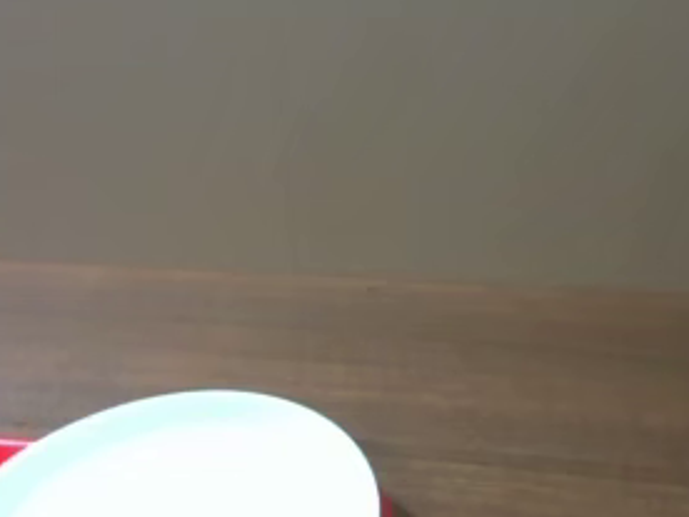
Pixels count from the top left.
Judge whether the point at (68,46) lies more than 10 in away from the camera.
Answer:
Yes
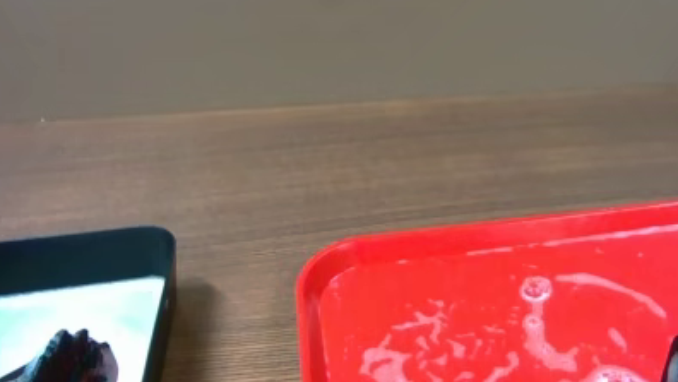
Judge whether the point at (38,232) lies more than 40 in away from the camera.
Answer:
No
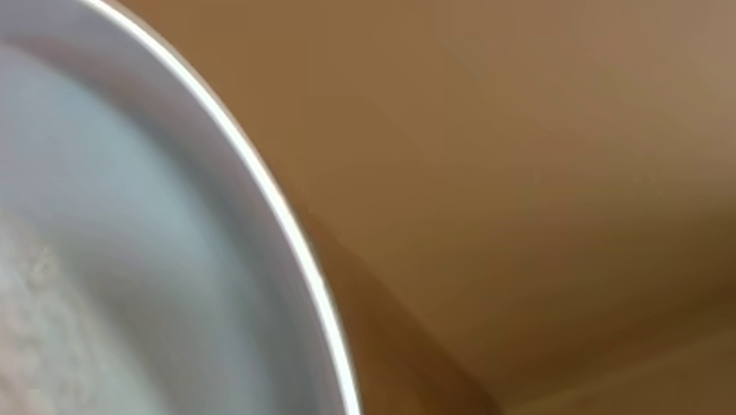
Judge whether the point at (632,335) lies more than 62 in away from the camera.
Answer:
No
